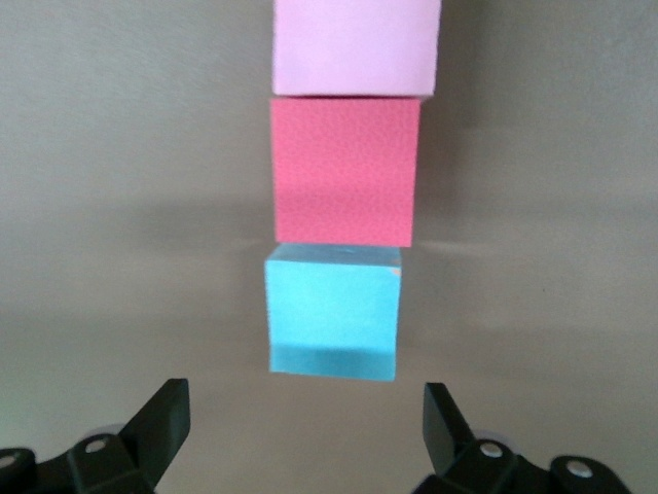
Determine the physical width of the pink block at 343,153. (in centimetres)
It measures about 5.7 centimetres.
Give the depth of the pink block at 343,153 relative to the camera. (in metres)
Its depth is about 0.159 metres.
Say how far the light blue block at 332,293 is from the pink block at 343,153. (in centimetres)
My estimate is 6.0 centimetres.
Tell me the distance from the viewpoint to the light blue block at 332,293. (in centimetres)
About 17.5 centimetres.
